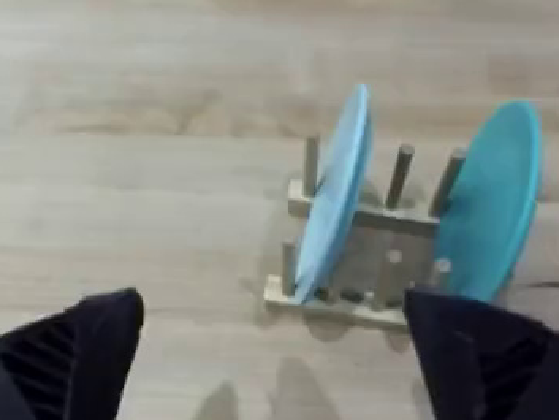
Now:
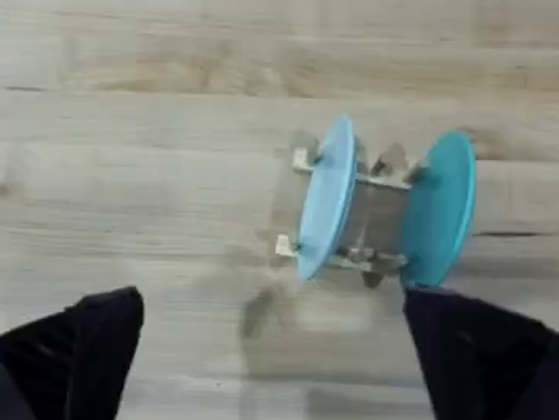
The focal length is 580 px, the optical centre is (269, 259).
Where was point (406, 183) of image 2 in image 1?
[431, 216]
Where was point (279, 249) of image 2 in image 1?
[269, 295]
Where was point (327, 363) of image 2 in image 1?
out of view
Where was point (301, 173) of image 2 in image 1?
[298, 213]
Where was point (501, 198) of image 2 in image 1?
[555, 243]
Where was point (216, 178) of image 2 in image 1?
[191, 220]
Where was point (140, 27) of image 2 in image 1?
[118, 77]
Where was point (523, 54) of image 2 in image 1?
[548, 101]
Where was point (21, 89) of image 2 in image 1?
out of view
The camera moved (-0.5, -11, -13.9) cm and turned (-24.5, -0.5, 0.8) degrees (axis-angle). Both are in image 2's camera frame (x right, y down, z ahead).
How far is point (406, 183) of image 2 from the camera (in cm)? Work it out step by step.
Match in image 1: (431, 216)
Lens distortion: small
Without the rotation = (431, 216) rotated by (24.5, 0.5, -0.8) degrees = (457, -62)
Shift in y = -62 - 183 = -245 px
Pixels from centre = -62 - 259 = -321 px
Depth = (focal length × move down - pixels from centre × move ahead) / shift = (580 × (-11) - (-321) × (-13.9)) / (-245) = (-6380 - 4461.9) / (-245) = -10841.9 / (-245) = 44.3 cm
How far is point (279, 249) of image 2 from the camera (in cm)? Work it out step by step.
Match in image 1: (269, 295)
Lens distortion: small
Without the rotation = (269, 295) rotated by (24.5, 0.5, -0.8) degrees = (273, 37)
Shift in y = 37 - 249 = -212 px
Pixels from centre = 37 - 259 = -222 px
Depth = (focal length × move down - pixels from centre × move ahead) / shift = (580 × (-11) - (-222) × (-13.9)) / (-212) = (-6380 - 3085.8) / (-212) = -9465.8 / (-212) = 44.6 cm
